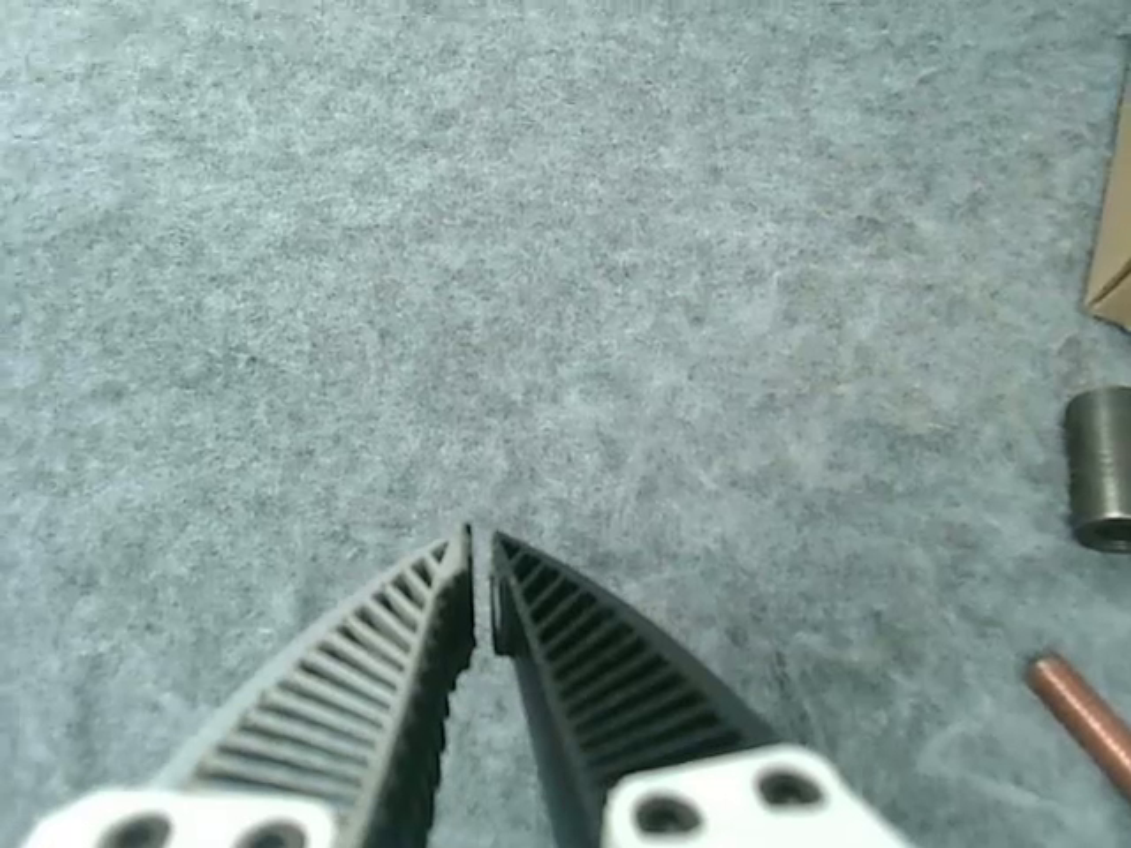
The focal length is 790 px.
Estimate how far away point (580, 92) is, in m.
0.235
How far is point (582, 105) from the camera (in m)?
0.233
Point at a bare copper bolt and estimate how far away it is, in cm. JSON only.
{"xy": [1082, 707], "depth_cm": 15.8}
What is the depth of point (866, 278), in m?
0.206
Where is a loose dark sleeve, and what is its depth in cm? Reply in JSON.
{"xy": [1103, 465], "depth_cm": 17.2}
